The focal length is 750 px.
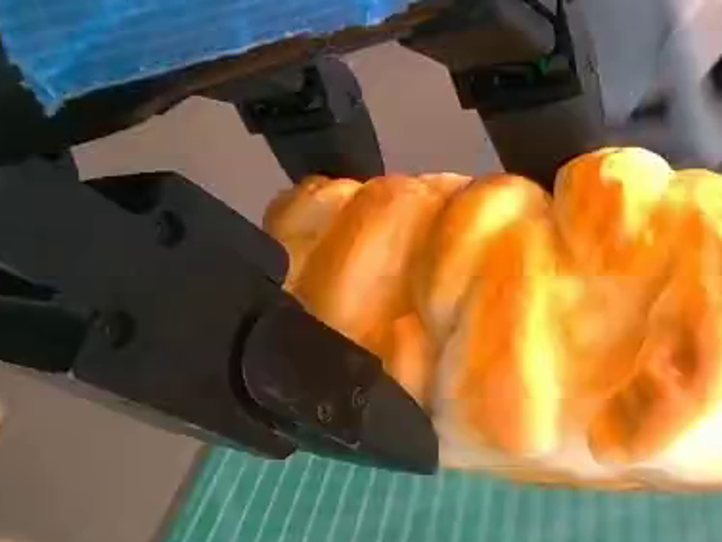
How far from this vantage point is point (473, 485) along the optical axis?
312 millimetres

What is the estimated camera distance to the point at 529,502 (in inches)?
11.79

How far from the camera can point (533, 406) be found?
0.393 feet

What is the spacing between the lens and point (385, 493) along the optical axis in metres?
0.319

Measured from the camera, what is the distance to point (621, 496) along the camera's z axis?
0.293m

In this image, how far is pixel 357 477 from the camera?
1.079ft

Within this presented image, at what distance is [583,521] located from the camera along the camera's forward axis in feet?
0.946
